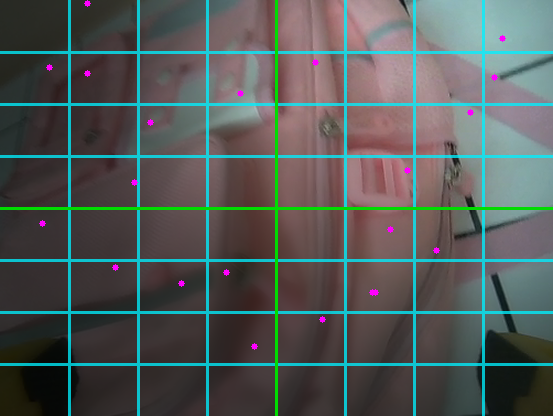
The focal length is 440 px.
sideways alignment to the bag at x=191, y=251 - left by 3.9 cm
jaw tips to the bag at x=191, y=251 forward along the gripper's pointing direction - 10.8 cm
